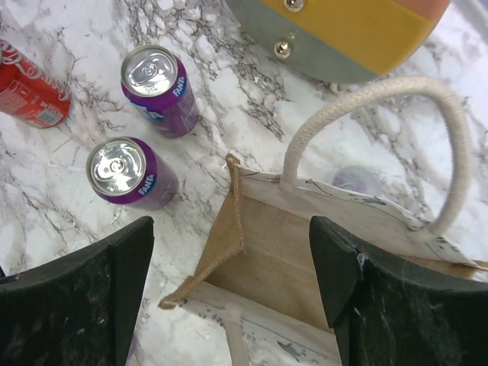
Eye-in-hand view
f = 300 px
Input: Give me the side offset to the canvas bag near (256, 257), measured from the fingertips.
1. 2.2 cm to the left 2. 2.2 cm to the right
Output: 2
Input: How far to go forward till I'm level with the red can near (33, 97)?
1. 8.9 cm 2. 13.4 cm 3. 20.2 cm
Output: 3
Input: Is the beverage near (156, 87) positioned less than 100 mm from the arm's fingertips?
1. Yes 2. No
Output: 2
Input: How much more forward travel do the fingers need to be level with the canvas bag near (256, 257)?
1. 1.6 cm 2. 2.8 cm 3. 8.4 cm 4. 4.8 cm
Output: 3
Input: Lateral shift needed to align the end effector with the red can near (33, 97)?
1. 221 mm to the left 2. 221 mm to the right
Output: 1
